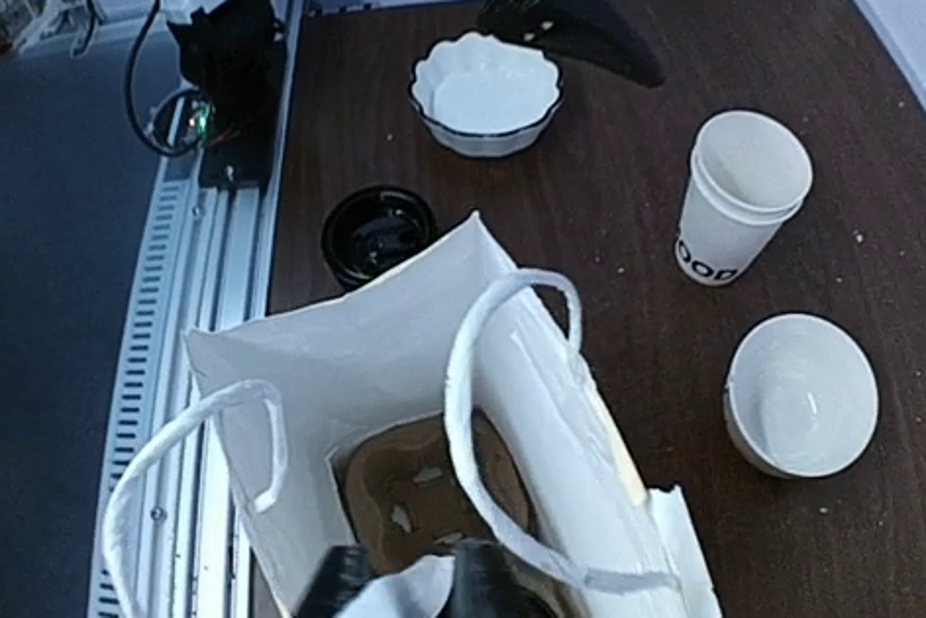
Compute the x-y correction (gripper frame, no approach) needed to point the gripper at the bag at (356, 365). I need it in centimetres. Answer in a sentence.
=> It's 2.3 cm left and 8.9 cm down in the gripper's frame.
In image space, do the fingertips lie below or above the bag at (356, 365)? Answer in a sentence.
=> In the shot, the fingertips are below the bag at (356, 365).
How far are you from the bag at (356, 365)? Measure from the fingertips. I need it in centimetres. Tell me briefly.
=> I'd put it at 20.0 cm.
